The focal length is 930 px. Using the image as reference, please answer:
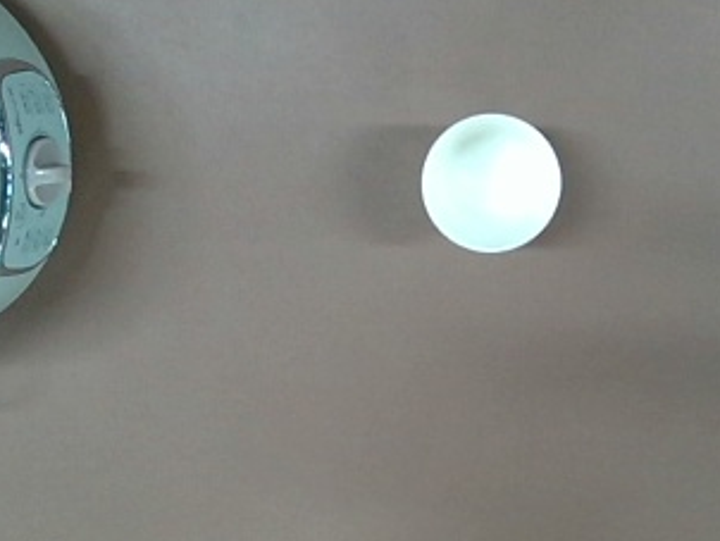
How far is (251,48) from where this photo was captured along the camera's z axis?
589 mm

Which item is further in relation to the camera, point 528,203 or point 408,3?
point 408,3

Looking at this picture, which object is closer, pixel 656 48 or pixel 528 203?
pixel 528 203

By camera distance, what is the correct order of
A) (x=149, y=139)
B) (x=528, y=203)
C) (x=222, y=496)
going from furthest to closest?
(x=222, y=496)
(x=149, y=139)
(x=528, y=203)

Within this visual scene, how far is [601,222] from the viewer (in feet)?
1.936

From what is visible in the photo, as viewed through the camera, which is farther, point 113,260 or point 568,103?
point 113,260

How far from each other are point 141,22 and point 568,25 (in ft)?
0.886

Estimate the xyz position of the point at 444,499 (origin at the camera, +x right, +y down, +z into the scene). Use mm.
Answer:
(58, 157, 635)

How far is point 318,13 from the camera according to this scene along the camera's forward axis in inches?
22.89

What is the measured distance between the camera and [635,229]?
0.589 meters

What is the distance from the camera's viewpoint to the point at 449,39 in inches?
22.72

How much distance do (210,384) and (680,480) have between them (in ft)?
1.065

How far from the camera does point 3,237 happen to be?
51.1 cm

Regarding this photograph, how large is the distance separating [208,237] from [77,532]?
0.773ft

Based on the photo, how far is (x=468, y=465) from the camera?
2.063ft

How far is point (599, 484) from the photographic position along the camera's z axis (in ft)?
2.044

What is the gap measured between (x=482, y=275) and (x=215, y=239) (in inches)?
6.98

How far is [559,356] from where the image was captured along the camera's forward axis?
0.609m

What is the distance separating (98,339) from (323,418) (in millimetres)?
161

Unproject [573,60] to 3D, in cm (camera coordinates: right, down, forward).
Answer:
(13.4, -13.2, 57.3)

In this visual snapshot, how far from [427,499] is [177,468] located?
0.572 ft

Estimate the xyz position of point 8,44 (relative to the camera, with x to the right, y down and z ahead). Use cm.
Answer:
(-20.1, -13.0, 53.5)

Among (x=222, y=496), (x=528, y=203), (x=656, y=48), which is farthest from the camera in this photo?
(x=222, y=496)
